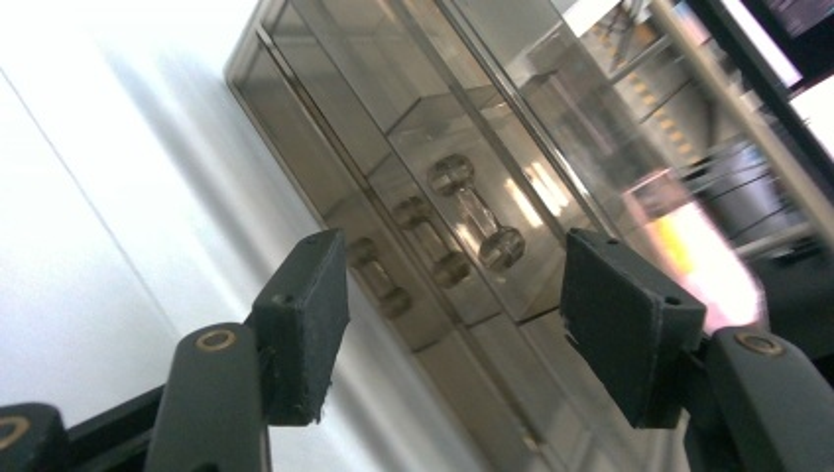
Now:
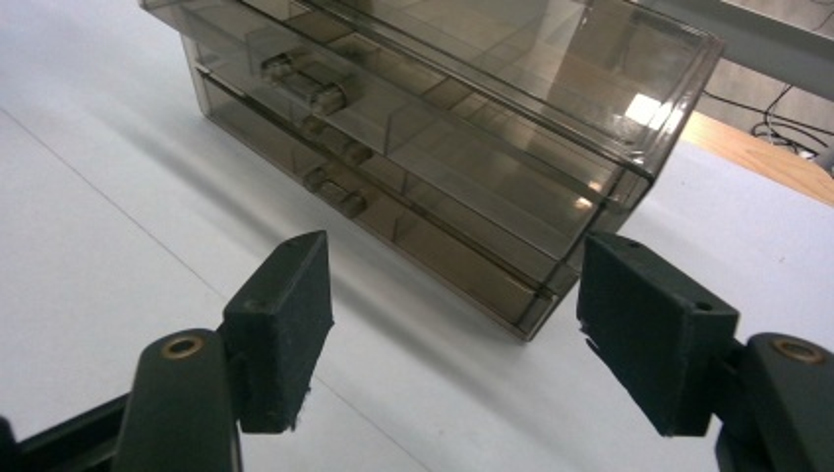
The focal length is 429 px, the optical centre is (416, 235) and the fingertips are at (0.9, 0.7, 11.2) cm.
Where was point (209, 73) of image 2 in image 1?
[271, 48]
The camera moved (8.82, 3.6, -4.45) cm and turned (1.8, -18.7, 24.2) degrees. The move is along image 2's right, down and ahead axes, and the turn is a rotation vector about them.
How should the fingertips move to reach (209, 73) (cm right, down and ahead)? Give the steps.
Same point in image 1: (271, 48)
Lens distortion: small
With the camera's turn undone = (271, 48) rotated by (-1.8, 18.7, -24.2) degrees = (358, 118)
Shift in x = 358 - 209 = 149 px
Pixels from centre = 358 - 416 = -58 px
Depth = (focal length * move right - pixels from centre * move ahead) / shift = (429 * 8.82 - (-58) * (-4.45)) / 149 = (3783.78 - 258.1) / 149 = 3525.68 / 149 = 23.7 cm
Right of the camera = (x - centre x) * depth / focal length = (209 - 416) * 23.7 / 429 = -11.4 cm
Down from the camera = (y - centre y) * depth / focal length = (73 - 235) * 23.7 / 429 = -8.9 cm
From the fingertips = (right, down, depth) - fingertips = (-11.4, -8.9, 23.7) - (0.9, 0.7, 11.2) = (-12.3, -9.6, 12.5) cm
If I closed now, would that point be between the fingertips? no
